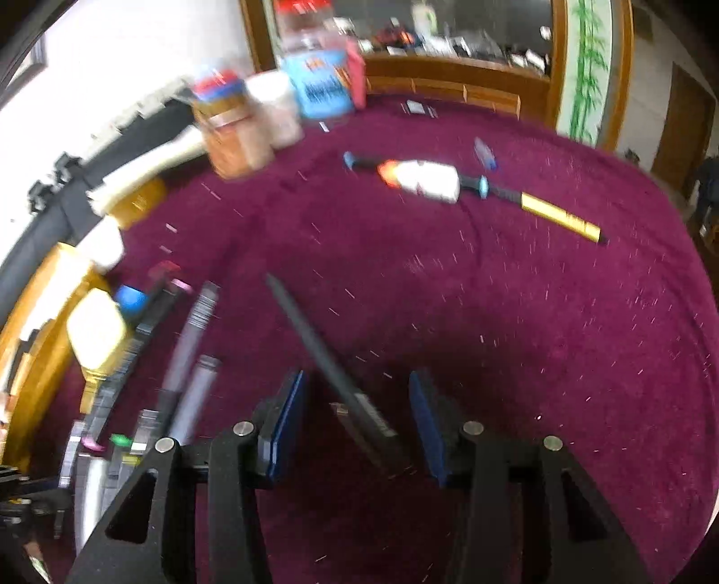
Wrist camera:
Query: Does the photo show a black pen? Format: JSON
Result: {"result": true}
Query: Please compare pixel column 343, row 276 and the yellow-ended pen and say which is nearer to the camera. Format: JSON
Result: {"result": "pixel column 343, row 276"}
